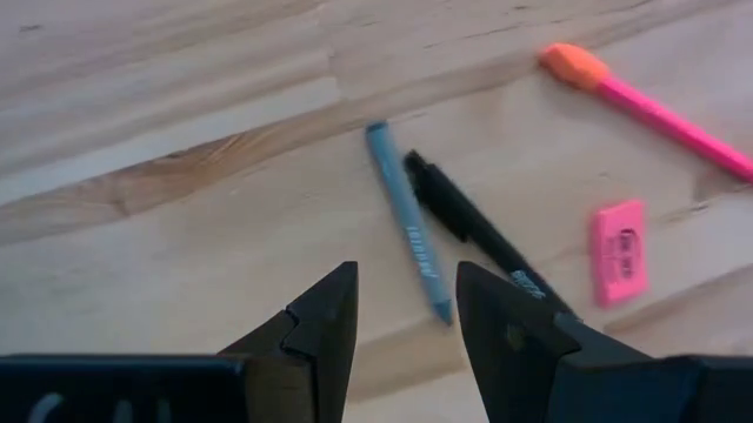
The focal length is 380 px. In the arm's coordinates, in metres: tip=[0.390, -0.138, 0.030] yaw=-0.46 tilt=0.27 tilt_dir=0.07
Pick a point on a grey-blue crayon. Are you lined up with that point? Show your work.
Grey-blue crayon: at (407, 226)
Going straight down, the gripper lands at: (380, 242)
Error right in the image ≈ 0.009 m
Error up in the image ≈ 0.007 m
Image right, in the arm's axes = (cos(yaw), sin(yaw)) = (cos(-0.46), sin(-0.46)) = (0.896, -0.444)
Image up, in the arm's axes = (-sin(yaw), cos(yaw)) = (0.444, 0.896)
Move = error right · image right + error up · image up = 0.009 · (0.896, -0.444) + 0.007 · (0.444, 0.896) = (0.011, 0.002) m
Target = tip + move = (0.390, -0.138) + (0.011, 0.002) = (0.401, -0.136) m
Length of the move = √(0.011² + 0.002²) = 0.011 m
Lined up (within 0.02 m)? 0.011 < 0.02, so yes
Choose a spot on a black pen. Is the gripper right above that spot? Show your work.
Black pen: at (480, 239)
Going straight down, the gripper lands at: (380, 242)
Error right in the image ≈ 0.039 m
Error up in the image ≈ -0.001 m
Image right, in the arm's axes = (cos(yaw), sin(yaw)) = (cos(-0.46), sin(-0.46)) = (0.896, -0.444)
Image up, in the arm's axes = (-sin(yaw), cos(yaw)) = (0.444, 0.896)
Move = error right · image right + error up · image up = 0.039 · (0.896, -0.444) + (-0.001) · (0.444, 0.896) = (0.035, -0.018) m
Target = tip + move = (0.390, -0.138) + (0.035, -0.018) = (0.425, -0.156) m
Length of the move = √(0.035² + (-0.018)²) = 0.039 m
Lined up (within 0.02 m)? 0.039 ≥ 0.02, so no
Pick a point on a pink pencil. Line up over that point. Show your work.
Pink pencil: at (659, 108)
Going straight down, the gripper lands at: (380, 242)
Error right in the image ≈ 0.117 m
Error up in the image ≈ 0.051 m
Image right, in the arm's axes = (cos(yaw), sin(yaw)) = (cos(-0.46), sin(-0.46)) = (0.896, -0.444)
Image up, in the arm's axes = (-sin(yaw), cos(yaw)) = (0.444, 0.896)
Move = error right · image right + error up · image up = 0.117 · (0.896, -0.444) + 0.051 · (0.444, 0.896) = (0.127, -0.006) m
Target = tip + move = (0.390, -0.138) + (0.127, -0.006) = (0.517, -0.144) m
Length of the move = √(0.127² + (-0.006)²) = 0.127 m
Lined up to begin with (within 0.02 m)? 0.127 ≥ 0.02, so no
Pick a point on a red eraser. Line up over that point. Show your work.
Red eraser: at (618, 249)
Going straight down, the gripper lands at: (380, 242)
Error right in the image ≈ 0.108 m
Error up in the image ≈ -0.010 m
Image right, in the arm's axes = (cos(yaw), sin(yaw)) = (cos(-0.46), sin(-0.46)) = (0.896, -0.444)
Image up, in the arm's axes = (-sin(yaw), cos(yaw)) = (0.444, 0.896)
Move = error right · image right + error up · image up = 0.108 · (0.896, -0.444) + (-0.010) · (0.444, 0.896) = (0.092, -0.057) m
Target = tip + move = (0.390, -0.138) + (0.092, -0.057) = (0.482, -0.195) m
Length of the move = √(0.092² + (-0.057)²) = 0.108 m
Lined up to begin with (within 0.02 m)? 0.108 ≥ 0.02, so no
